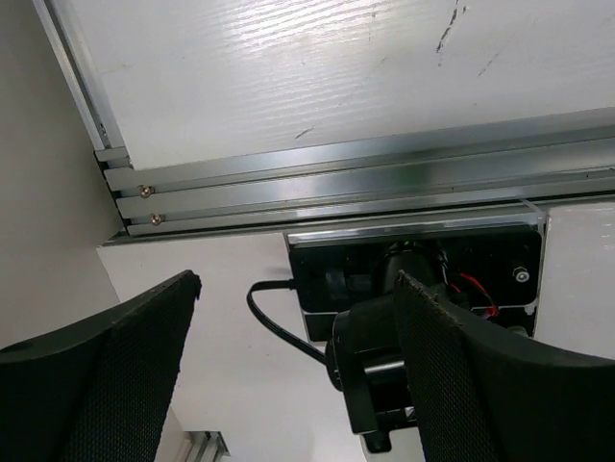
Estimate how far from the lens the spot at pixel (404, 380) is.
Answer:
I'd estimate 19.0 cm.
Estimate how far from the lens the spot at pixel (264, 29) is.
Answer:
I'd estimate 25.9 cm.
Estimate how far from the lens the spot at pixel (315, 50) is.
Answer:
I'd estimate 26.0 cm.
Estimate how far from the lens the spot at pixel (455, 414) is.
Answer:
I'd estimate 8.8 cm.
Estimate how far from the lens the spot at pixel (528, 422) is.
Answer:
I'd estimate 6.0 cm.
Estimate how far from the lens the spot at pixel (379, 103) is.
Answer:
I'd estimate 27.0 cm.
